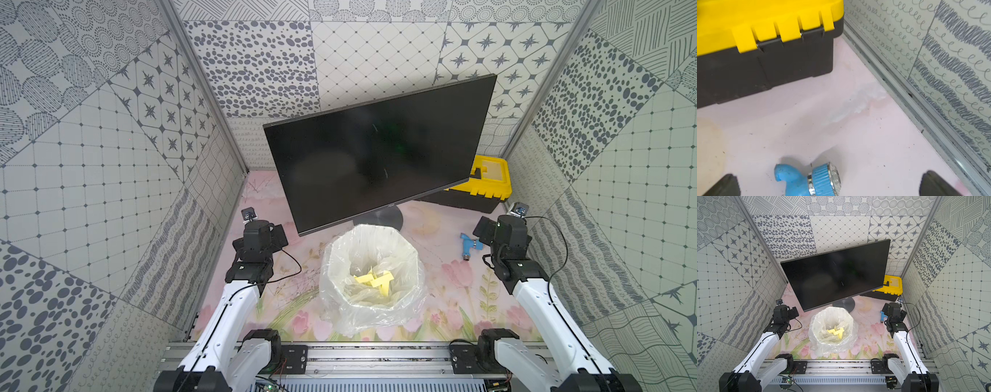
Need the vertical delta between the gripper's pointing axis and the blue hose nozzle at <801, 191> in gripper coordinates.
down by 13.5 centimetres
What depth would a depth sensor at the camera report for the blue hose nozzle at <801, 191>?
23.4 centimetres
